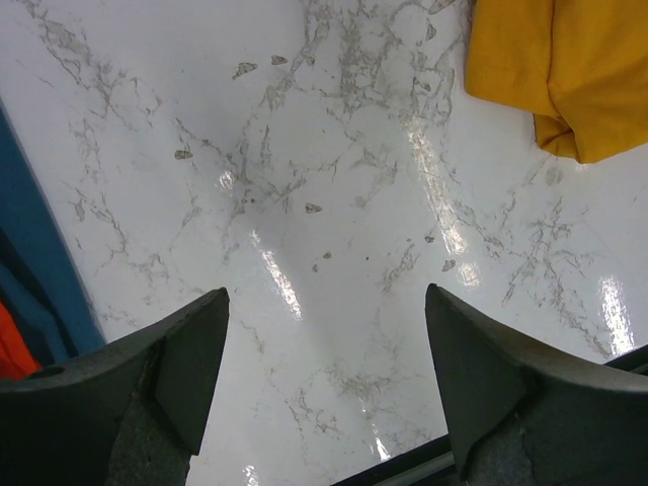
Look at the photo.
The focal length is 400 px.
Input: Would the horizontal pixel coordinate of the centre be larger than that of the fabric at (18, 363)? Return JSON.
Output: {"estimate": "yes"}
Input: If this photo were cut into a left photo and a right photo, which one, left or right, would the fabric at (18, 363) mostly fit into? Return JSON.
Output: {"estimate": "left"}
